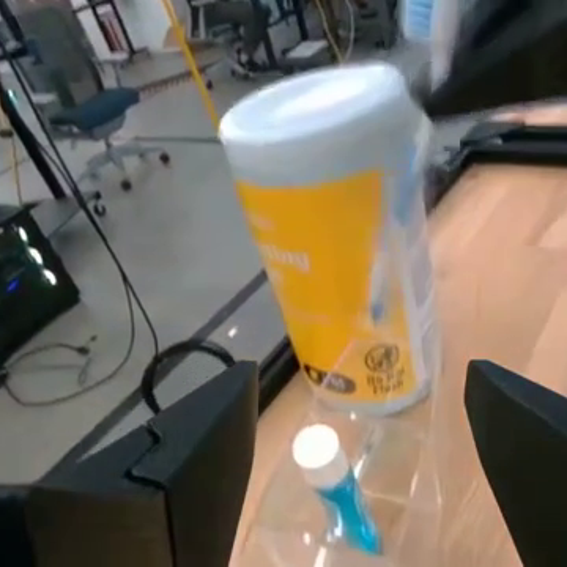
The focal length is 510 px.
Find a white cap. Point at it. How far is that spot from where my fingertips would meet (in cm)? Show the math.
Where the fingertips would meet: pixel (360, 377), depth: about 11.0 cm
White cap: pixel (320, 459), depth: about 23.1 cm
Ahead = object depth - fingertip depth = 23.1 - 11.0 = 12.1 cm
Right of the fingertips: about -0.7 cm
Down from the fingertips: about 5.8 cm
Total distance = sqrt(ahead^2 + right^2 + down^2) = sqrt(12.1^2 + (-0.7)^2 + 5.8^2) = 13.4 cm
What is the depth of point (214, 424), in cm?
7.6
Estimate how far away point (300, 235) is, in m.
0.275
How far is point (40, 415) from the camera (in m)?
1.772
